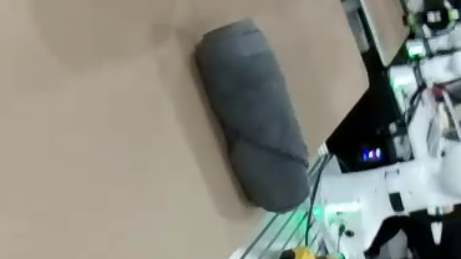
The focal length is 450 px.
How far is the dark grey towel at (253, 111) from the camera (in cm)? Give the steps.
Physical size: about 20.1 cm
Edge pixels: (223, 28), (289, 209)
Size in pixels = sqrt((289 - 223)^2 + (209 - 28)^2) = 193 px
Distance from the camera = focal length * physical size / size in pixels = 450 * 20.1 / 193 = 46.9 cm
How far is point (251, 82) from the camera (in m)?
0.443
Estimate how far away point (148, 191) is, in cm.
38.1
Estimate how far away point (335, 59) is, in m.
0.876
